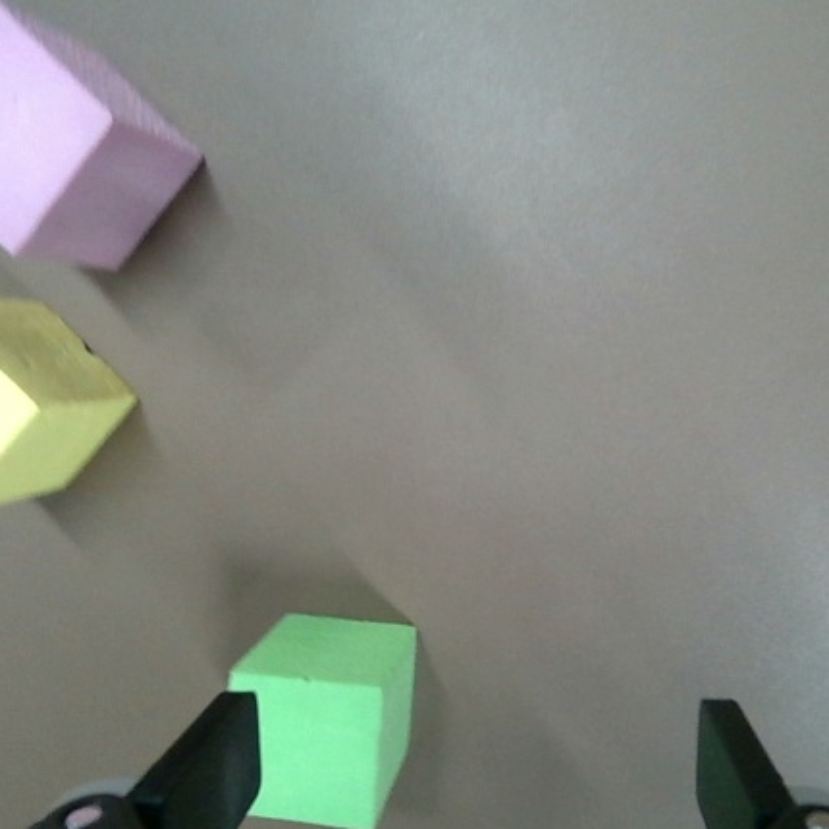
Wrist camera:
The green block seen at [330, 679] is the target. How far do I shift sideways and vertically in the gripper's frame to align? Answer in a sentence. It's 64 mm to the left and 32 mm down in the gripper's frame.
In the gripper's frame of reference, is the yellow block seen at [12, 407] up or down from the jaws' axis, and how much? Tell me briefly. You'd move 70 mm up.
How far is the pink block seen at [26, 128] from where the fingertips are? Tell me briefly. Approximately 260 mm.
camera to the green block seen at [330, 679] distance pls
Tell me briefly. About 281 mm from the camera.
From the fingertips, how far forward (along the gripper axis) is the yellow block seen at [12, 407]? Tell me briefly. 113 mm from the fingertips.
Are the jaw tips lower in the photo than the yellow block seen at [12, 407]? Yes.
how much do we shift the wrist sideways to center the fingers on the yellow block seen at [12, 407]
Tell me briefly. Estimate: 178 mm to the left.
